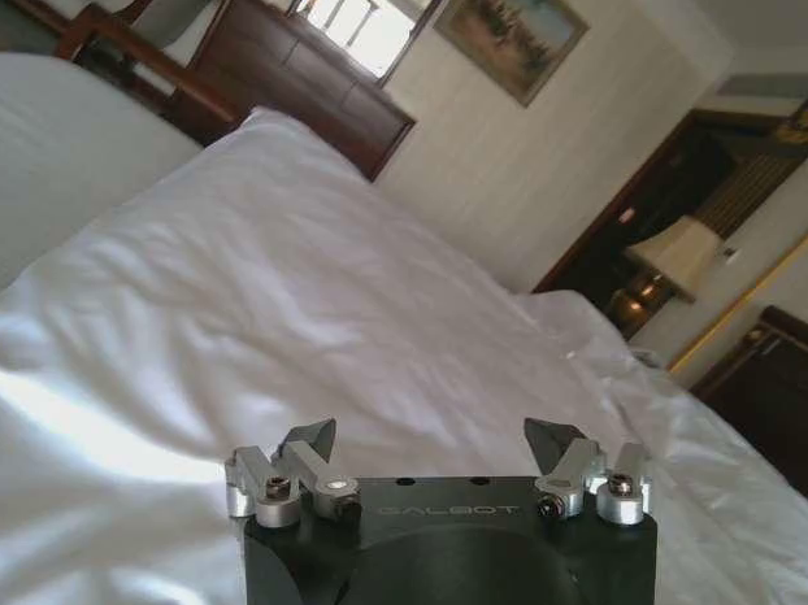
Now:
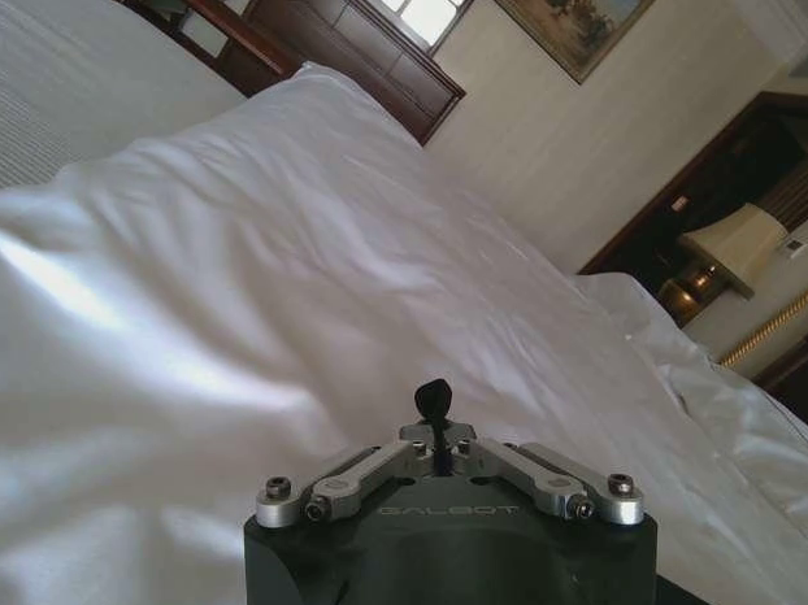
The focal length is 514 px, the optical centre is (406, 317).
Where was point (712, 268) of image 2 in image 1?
[657, 277]
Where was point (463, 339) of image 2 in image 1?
[384, 388]
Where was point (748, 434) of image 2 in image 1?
[677, 439]
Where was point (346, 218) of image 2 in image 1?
[279, 286]
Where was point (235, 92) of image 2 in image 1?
[185, 142]
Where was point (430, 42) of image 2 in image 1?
[379, 74]
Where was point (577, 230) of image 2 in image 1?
[533, 245]
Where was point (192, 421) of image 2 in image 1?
[135, 498]
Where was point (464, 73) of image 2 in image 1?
[413, 102]
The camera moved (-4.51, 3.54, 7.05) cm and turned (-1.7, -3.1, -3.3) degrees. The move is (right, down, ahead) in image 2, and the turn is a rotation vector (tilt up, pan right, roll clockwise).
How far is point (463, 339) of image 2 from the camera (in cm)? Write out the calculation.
Match in image 1: (384, 388)
Lens distortion: small
Corrected for the turn = (384, 388) rotated by (1.7, 3.1, 3.3) degrees = (408, 372)
Shift in x = 408 - 463 = -55 px
Pixels from centre = 408 - 406 = 2 px
Depth = (focal length × move right - pixels from centre × move ahead) / shift = (514 × (-4.51) - 2 × 7.05) / (-55) = (-2318.14 - 14.1) / (-55) = -2332.24 / (-55) = 42.4 cm
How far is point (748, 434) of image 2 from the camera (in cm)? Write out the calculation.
Match in image 1: (677, 439)
Lens distortion: small
Corrected for the turn = (677, 439) rotated by (1.7, 3.1, 3.3) degrees = (704, 443)
Shift in x = 704 - 748 = -44 px
Pixels from centre = 704 - 406 = 298 px
Depth = (focal length × move right - pixels from centre × move ahead) / shift = (514 × (-4.51) - 298 × 7.05) / (-44) = (-2318.14 - 2100.9) / (-44) = -4419.04 / (-44) = 100.4 cm
